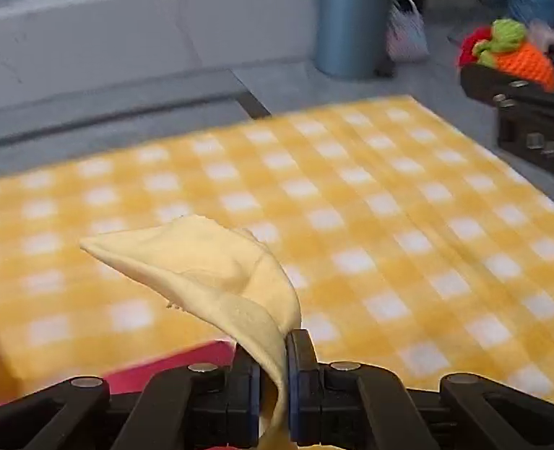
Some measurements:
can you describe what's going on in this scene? A black gripper is pinching a limp, pale yellow cloth over a table covered in yellow and white checks. Something red lies on the table near the gripper, and a black mechanical part juts in from the right. In the blurry background there's a grey-blue cylindrical object and something bright red, green and orange.
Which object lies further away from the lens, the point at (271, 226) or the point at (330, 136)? the point at (330, 136)
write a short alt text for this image A black gripper holds a piece of pale yellow cloth above a table with a checked cover.
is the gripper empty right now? no, it's holding some cloth
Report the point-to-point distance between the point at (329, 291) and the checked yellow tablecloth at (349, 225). 0.08 metres
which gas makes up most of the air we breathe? nitrogen
